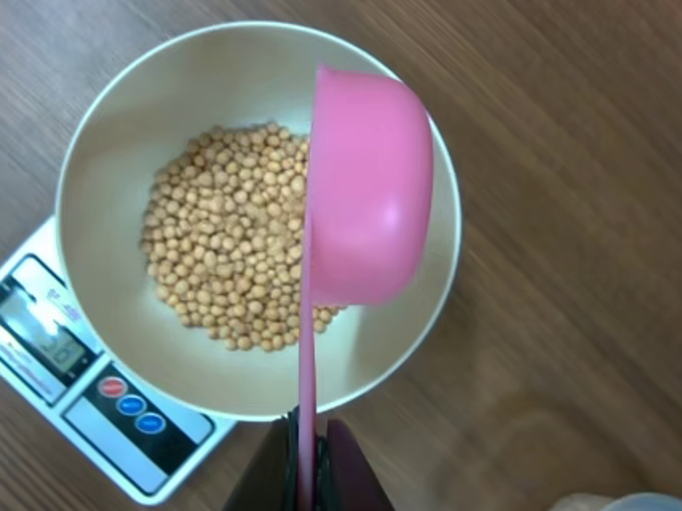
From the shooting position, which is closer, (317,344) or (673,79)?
(317,344)

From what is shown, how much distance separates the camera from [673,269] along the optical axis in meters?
0.355

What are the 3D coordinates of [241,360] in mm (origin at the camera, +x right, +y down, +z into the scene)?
(-50, 52, 257)

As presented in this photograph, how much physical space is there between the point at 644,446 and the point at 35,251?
15.16 inches

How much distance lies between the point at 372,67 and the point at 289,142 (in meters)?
0.067

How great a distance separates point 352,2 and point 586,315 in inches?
9.99

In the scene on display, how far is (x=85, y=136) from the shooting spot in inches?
8.14

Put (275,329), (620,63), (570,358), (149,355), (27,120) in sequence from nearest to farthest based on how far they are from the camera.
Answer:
1. (149,355)
2. (275,329)
3. (27,120)
4. (570,358)
5. (620,63)

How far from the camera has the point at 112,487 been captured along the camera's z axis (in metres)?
0.285

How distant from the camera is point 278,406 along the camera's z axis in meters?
0.217

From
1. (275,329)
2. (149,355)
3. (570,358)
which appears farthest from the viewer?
(570,358)

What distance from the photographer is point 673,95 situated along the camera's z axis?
369 mm

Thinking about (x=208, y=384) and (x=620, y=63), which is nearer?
(x=208, y=384)

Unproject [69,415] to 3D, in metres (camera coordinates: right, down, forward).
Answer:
(-0.148, 0.088, 0.272)

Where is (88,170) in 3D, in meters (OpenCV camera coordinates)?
(-0.109, -0.037, 0.216)

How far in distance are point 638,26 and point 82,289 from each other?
39.3cm

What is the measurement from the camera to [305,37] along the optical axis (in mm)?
225

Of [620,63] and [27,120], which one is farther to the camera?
[620,63]

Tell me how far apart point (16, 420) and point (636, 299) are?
1.271 ft

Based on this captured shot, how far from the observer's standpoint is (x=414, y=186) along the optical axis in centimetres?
13.0

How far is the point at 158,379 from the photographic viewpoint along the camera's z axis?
20.8cm

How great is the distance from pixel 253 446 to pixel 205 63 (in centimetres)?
21.1

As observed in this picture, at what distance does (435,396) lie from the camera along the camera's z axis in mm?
320
